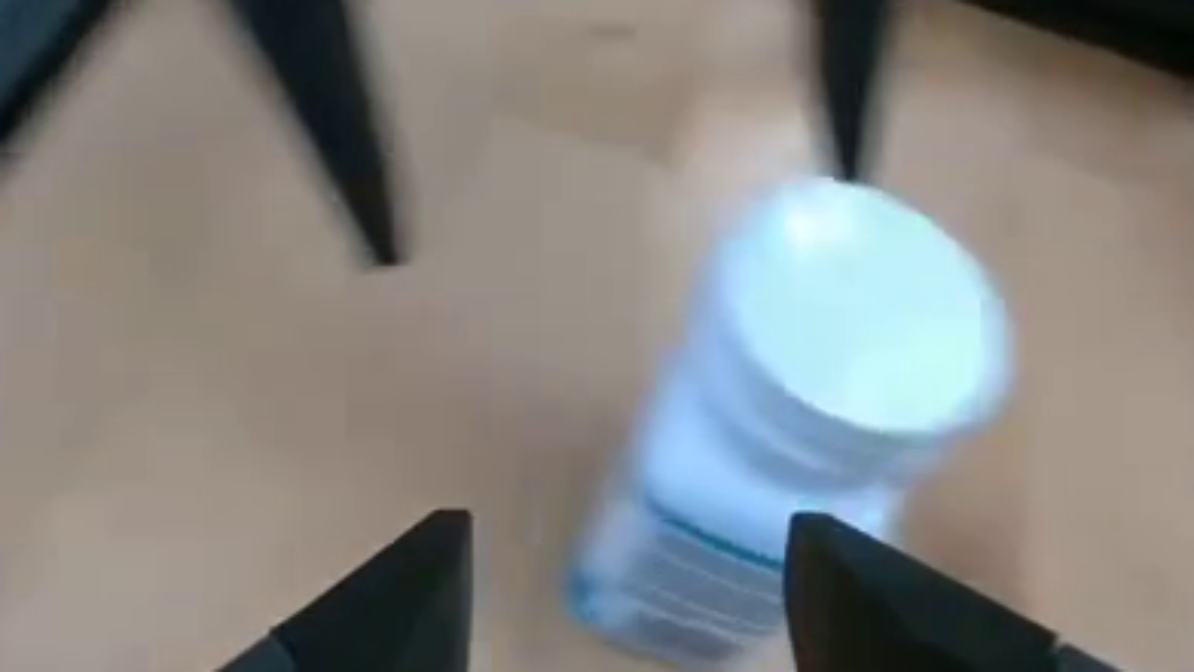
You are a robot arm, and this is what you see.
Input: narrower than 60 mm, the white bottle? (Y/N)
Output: Y.
